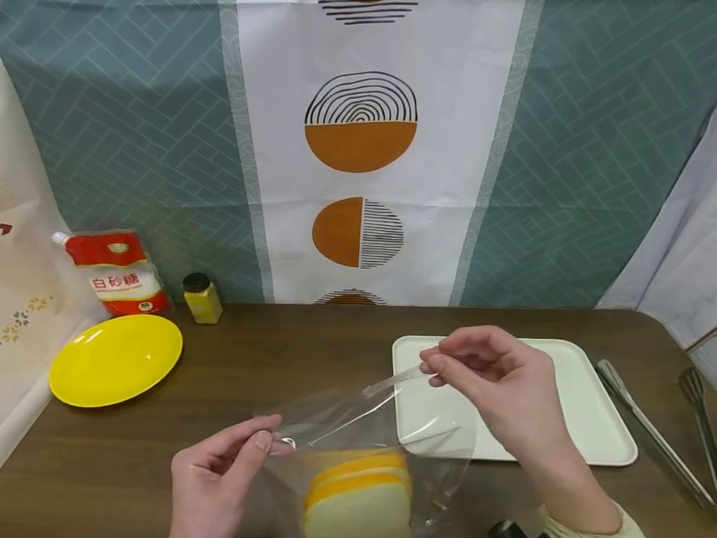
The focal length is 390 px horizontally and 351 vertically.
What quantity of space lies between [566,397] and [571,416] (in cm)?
2.9

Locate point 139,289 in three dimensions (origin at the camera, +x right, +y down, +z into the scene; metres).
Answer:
(-0.385, 0.041, 0.675)

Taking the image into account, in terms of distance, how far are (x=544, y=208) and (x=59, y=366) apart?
0.800 metres

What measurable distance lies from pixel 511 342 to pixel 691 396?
0.462 meters

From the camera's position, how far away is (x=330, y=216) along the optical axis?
642 millimetres

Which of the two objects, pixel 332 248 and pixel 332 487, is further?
pixel 332 248

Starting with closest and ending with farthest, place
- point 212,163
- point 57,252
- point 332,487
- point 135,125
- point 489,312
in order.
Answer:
point 332,487
point 135,125
point 212,163
point 57,252
point 489,312

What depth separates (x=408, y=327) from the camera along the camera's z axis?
0.735 metres

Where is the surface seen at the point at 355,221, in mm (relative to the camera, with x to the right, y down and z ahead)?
(-6, -85, 648)

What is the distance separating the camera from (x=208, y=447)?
0.310 m

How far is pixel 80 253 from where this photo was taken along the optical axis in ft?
1.987

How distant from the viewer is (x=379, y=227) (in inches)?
25.42

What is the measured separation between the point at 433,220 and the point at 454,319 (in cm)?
23.4

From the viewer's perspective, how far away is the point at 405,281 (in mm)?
717

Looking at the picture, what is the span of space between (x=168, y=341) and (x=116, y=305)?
5.87 inches

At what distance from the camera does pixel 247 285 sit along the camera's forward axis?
0.715 metres

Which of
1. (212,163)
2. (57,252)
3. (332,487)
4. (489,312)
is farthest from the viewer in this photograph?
(489,312)

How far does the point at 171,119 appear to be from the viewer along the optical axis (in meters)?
0.478

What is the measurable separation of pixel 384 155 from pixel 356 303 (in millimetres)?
314

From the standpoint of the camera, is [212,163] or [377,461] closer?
[377,461]

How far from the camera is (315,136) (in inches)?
21.29

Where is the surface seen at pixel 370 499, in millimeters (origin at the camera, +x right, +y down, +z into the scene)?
(12, 245, 371)

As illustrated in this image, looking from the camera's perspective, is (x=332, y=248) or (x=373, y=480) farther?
(x=332, y=248)
